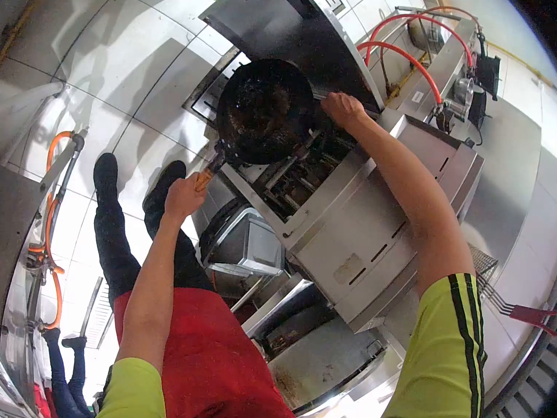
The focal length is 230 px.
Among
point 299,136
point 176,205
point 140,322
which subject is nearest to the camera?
point 140,322

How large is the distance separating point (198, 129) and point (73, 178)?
62.6cm

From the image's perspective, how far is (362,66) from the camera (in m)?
0.358

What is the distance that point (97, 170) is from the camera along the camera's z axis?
703mm

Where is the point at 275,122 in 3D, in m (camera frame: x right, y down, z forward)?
(-0.002, -0.266, 0.655)

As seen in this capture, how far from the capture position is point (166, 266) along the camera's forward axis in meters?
0.361

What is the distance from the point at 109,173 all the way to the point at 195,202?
0.544 metres

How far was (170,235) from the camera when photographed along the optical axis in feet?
1.368

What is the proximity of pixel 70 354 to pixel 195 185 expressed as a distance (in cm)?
222.7

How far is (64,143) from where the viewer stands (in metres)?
0.576

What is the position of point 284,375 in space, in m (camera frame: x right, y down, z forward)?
(0.043, 0.604, 0.658)

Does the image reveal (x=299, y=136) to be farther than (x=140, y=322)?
Yes

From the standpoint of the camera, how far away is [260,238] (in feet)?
2.413

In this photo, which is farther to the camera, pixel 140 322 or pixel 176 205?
pixel 176 205

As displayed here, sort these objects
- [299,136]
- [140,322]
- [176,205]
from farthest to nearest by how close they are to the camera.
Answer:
[299,136] > [176,205] > [140,322]

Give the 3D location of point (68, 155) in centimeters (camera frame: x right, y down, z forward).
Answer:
(-60.6, -17.8, 42.9)

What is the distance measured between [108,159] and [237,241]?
0.655 metres

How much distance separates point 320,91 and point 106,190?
87.2cm

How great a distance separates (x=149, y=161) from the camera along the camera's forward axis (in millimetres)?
842

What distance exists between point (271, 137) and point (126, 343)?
0.659 m

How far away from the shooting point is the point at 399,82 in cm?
133.7

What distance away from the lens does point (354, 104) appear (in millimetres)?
407
